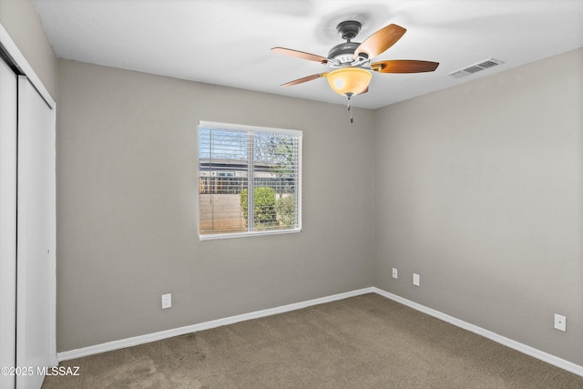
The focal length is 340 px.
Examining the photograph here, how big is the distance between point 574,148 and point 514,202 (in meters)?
0.60

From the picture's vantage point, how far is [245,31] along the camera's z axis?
2242mm

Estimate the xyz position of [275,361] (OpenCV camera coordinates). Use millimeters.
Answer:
(-129, 1350, 2713)

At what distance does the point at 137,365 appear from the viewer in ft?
8.68

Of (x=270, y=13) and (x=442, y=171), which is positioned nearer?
(x=270, y=13)

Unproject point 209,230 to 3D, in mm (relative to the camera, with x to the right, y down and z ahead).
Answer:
(-827, 360, 3400)

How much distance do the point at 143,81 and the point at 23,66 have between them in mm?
1365

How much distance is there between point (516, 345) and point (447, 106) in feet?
7.68

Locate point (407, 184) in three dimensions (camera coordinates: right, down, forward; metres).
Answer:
(1.38, -0.12, 3.98)

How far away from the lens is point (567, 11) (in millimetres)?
1982

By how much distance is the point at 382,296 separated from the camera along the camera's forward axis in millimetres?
4246

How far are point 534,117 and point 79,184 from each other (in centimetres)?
382

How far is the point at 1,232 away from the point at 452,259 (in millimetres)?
3625

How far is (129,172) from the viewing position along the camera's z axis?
297 centimetres

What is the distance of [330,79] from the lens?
204 cm

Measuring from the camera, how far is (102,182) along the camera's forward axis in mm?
2861

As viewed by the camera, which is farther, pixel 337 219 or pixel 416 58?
pixel 337 219

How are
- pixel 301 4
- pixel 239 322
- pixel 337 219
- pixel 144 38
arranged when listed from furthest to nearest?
1. pixel 337 219
2. pixel 239 322
3. pixel 144 38
4. pixel 301 4

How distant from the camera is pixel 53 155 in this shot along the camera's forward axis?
2561mm

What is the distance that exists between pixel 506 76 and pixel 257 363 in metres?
3.26

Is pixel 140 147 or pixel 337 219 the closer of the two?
pixel 140 147

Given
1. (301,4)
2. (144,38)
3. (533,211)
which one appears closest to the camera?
(301,4)

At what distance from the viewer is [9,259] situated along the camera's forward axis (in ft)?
5.69
